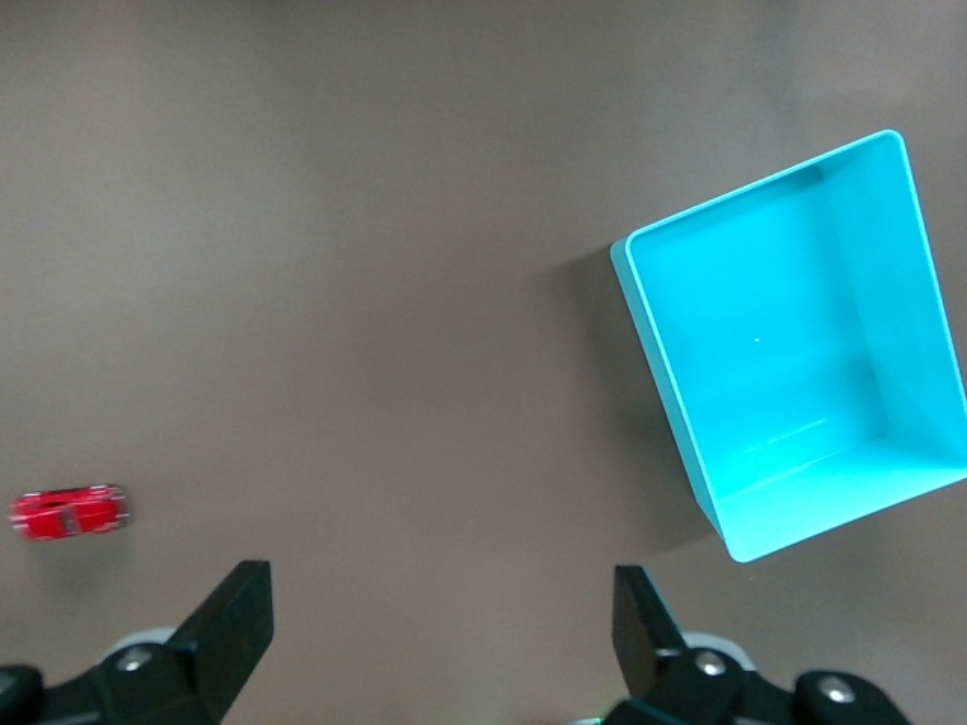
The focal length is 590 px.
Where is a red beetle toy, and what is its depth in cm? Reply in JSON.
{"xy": [95, 509], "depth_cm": 47.1}
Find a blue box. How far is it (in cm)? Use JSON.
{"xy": [783, 298], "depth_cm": 51.2}
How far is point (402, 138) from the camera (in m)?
0.450
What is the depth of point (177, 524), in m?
0.500
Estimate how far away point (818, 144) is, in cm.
48.3
